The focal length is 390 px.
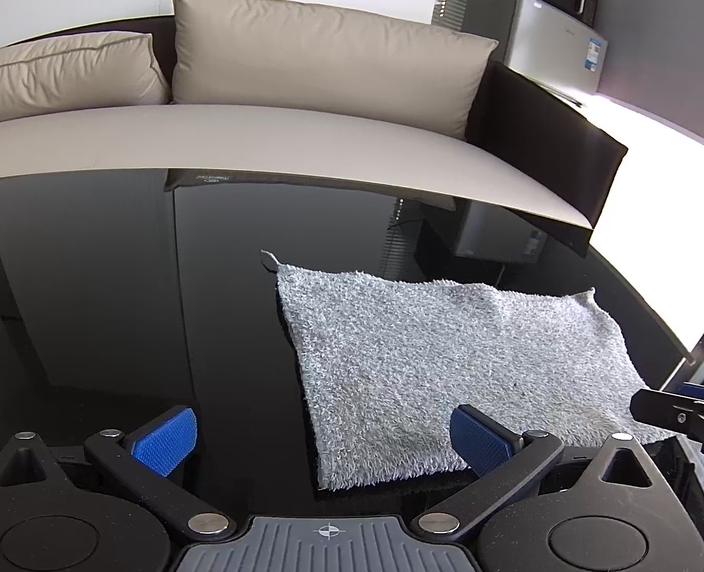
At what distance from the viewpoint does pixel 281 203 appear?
0.37 m

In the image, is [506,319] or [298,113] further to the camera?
[298,113]

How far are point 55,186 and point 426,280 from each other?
1.393 feet

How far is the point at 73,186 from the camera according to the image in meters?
0.36

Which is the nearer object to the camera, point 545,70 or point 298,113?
point 298,113

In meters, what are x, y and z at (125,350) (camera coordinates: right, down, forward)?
(-0.126, 0.034, 0.191)

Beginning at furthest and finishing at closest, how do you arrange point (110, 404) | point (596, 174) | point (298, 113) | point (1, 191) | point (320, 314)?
point (298, 113)
point (596, 174)
point (1, 191)
point (320, 314)
point (110, 404)

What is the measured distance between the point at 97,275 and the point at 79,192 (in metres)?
0.18

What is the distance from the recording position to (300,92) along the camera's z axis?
1019 mm

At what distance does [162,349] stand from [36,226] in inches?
8.99

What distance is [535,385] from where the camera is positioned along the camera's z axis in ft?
0.69

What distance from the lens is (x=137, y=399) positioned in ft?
0.55

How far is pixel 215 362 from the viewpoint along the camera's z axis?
19.8cm

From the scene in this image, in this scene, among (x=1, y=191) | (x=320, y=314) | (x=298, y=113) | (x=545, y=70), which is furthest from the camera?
(x=545, y=70)

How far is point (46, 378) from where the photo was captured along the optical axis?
0.16 m

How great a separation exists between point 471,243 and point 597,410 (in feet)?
0.71

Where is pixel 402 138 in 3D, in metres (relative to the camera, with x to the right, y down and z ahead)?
(0.124, -0.358, 0.903)

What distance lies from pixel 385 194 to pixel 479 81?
0.96 metres

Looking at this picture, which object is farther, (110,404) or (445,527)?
(110,404)

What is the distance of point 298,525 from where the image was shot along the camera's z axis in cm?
5.8

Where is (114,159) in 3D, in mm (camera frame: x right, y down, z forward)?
(-377, -213, 524)

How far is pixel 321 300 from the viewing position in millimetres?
245

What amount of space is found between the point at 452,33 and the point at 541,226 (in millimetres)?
914
